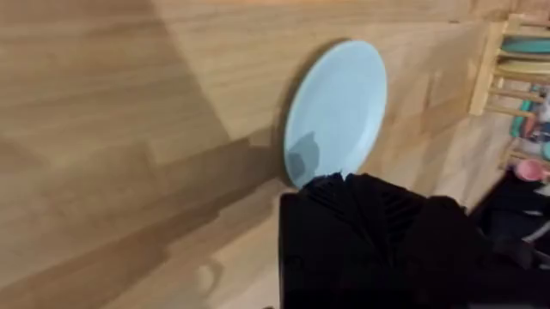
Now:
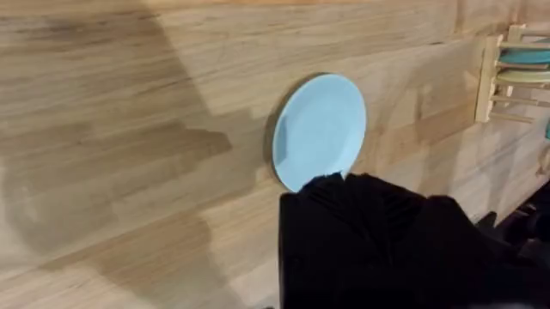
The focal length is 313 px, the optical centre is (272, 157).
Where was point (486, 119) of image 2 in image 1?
[480, 112]
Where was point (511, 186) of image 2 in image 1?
[479, 181]
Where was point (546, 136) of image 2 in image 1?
[512, 134]
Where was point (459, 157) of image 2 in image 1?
[449, 151]
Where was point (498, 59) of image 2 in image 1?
[501, 48]
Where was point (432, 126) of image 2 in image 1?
[435, 117]
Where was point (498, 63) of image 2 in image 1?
[501, 51]
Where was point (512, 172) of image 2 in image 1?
[483, 167]
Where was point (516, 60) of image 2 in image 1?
[520, 49]
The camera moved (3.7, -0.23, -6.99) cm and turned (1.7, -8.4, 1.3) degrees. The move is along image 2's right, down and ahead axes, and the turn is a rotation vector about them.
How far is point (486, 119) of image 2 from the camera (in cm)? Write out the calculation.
Same point in image 1: (480, 112)
Lens distortion: small
With the camera's turn undone = (480, 112) rotated by (-1.7, 8.4, -1.3) degrees = (552, 111)
Shift in x = 552 - 486 = 66 px
Pixels from centre = 552 - 272 = 280 px
Depth = (focal length · move right - pixels from centre · move ahead) / shift = (313 · 3.7 - 280 · (-6.99)) / 66 = (1158.1 - (-1957.2)) / 66 = 3115.3 / 66 = 47.2 cm
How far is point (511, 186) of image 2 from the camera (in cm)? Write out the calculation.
Same point in image 1: (479, 181)
Lens distortion: small
With the camera's turn undone = (479, 181) rotated by (-1.7, 8.4, -1.3) degrees = (554, 188)
Shift in x = 554 - 511 = 43 px
Pixels from centre = 554 - 272 = 282 px
Depth = (focal length · move right - pixels from centre · move ahead) / shift = (313 · 3.7 - 282 · (-6.99)) / 43 = (1158.1 - (-1971.18)) / 43 = 3129.28 / 43 = 72.8 cm
